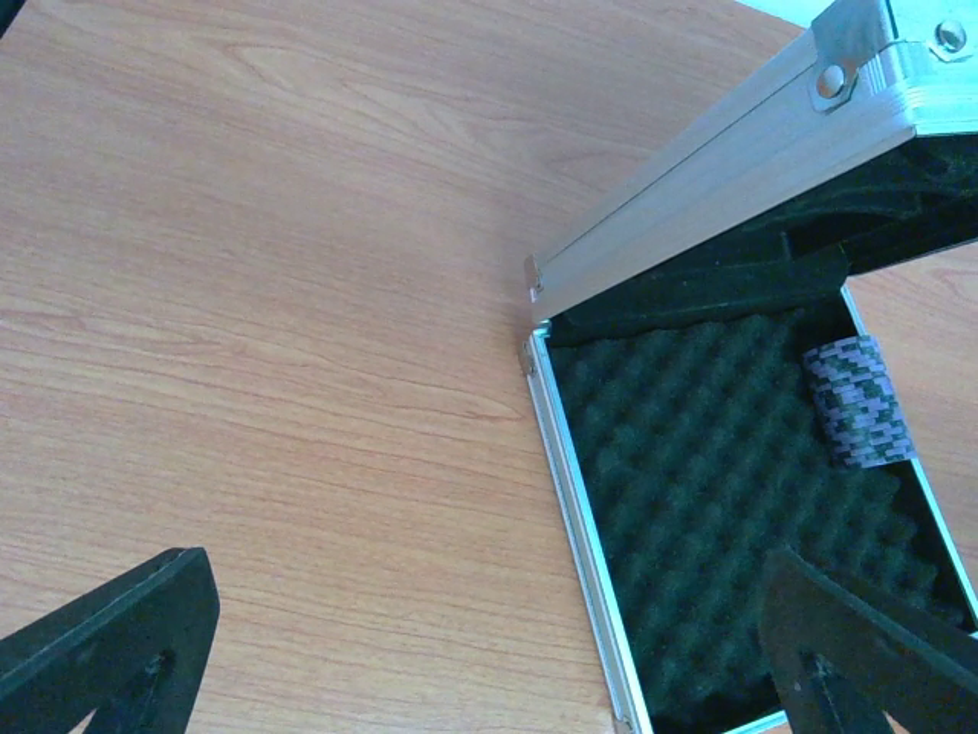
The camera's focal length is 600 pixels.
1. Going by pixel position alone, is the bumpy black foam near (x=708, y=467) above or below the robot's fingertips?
Above
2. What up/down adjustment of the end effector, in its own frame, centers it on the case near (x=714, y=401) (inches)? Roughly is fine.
3 inches down
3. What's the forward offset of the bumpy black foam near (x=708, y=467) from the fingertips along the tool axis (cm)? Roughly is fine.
Roughly 19 centimeters
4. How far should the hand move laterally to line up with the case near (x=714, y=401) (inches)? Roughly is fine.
5 inches to the right
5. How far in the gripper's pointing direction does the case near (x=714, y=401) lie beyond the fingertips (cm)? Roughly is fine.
Roughly 22 centimeters
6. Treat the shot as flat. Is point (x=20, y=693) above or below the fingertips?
Below
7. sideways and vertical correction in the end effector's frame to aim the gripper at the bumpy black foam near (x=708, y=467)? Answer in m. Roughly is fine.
0.12 meters to the right, then 0.11 meters down
